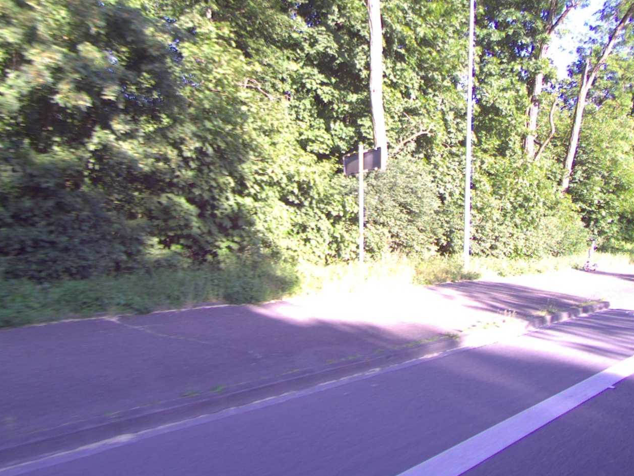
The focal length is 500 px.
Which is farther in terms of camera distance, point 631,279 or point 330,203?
point 631,279

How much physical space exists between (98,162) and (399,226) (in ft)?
29.4

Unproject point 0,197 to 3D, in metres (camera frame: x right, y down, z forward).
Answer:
(-4.67, -0.57, 7.00)

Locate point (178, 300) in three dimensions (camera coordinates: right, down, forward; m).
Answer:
(-2.26, 0.98, 8.04)

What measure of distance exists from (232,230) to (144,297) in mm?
3127

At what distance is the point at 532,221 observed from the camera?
62.0 feet

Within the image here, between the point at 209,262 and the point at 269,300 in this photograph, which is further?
the point at 209,262

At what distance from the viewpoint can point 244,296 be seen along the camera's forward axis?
884cm

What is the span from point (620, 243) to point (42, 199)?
2984cm

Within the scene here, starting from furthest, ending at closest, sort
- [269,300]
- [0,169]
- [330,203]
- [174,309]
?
[330,203]
[269,300]
[174,309]
[0,169]

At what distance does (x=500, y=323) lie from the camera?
841cm

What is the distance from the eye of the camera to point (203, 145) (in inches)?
372

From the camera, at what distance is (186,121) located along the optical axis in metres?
8.82

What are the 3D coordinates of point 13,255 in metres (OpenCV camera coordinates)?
(-4.62, 0.26, 7.25)

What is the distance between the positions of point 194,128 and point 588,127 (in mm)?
26290

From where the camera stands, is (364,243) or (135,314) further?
(364,243)

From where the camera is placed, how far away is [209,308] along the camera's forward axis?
8002 millimetres

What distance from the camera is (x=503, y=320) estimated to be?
850cm

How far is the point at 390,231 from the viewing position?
47.4 ft

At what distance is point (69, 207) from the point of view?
7.49 metres

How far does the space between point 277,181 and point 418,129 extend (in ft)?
17.9

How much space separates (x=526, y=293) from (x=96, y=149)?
9625mm

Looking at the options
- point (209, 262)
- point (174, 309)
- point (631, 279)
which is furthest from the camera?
point (631, 279)
